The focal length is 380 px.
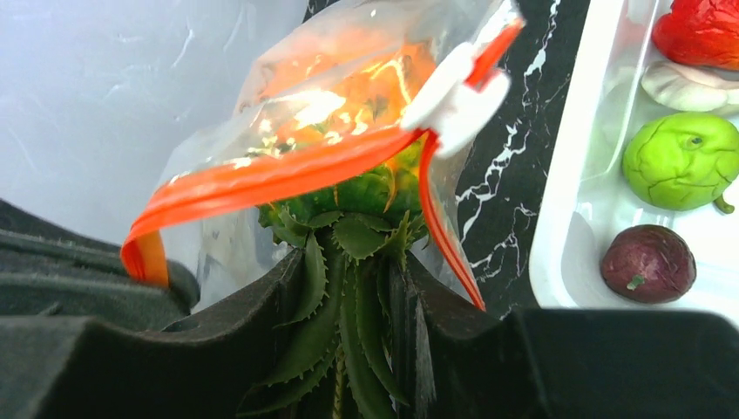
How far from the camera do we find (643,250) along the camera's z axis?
0.254 meters

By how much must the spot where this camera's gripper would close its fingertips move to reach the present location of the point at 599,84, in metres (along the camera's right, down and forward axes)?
(0.135, -0.088, 0.058)

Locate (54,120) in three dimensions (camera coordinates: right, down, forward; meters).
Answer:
(-0.367, -0.108, 0.434)

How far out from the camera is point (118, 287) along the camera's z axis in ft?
0.346

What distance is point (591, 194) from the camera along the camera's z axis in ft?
0.781

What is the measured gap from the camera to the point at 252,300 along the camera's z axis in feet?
0.296

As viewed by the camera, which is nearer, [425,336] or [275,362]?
[425,336]

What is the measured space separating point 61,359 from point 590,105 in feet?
0.793

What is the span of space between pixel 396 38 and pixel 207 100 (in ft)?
1.645

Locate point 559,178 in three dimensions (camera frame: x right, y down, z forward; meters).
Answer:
(0.107, -0.020, 0.213)

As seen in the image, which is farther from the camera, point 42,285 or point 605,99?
point 605,99

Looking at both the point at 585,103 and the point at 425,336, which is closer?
the point at 425,336

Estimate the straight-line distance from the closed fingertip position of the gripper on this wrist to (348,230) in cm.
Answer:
2.5

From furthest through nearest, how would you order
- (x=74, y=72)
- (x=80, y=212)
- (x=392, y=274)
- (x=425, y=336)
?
(x=80, y=212), (x=74, y=72), (x=392, y=274), (x=425, y=336)

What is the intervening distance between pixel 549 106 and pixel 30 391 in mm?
400

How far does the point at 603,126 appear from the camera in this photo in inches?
9.01

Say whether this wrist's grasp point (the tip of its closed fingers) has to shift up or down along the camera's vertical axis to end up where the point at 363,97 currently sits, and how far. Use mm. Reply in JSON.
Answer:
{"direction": "up", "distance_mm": 57}

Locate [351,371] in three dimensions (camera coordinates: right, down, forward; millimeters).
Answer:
(-5, 41, 99)

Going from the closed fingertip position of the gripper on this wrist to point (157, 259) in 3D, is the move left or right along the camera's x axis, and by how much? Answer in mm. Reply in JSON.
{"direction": "left", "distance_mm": 53}

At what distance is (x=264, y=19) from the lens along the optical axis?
57.9cm

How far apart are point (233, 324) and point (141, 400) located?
0.032 meters

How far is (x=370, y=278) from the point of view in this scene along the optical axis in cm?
11.9

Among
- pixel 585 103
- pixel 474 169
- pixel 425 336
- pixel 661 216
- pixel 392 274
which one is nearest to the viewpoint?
pixel 425 336

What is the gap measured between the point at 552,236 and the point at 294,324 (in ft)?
0.534

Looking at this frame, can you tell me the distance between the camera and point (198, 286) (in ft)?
0.388

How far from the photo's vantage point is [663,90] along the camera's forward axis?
266mm

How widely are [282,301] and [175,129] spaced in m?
0.530
